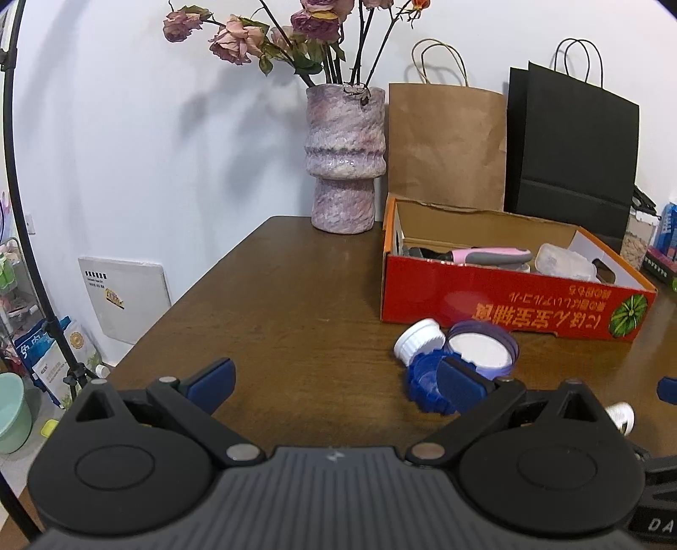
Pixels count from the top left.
Where is the mottled vase located with respect to the camera? Answer as x, y, z in m, with axes x right, y down, z forward.
=> (0.014, -0.242, 0.419)
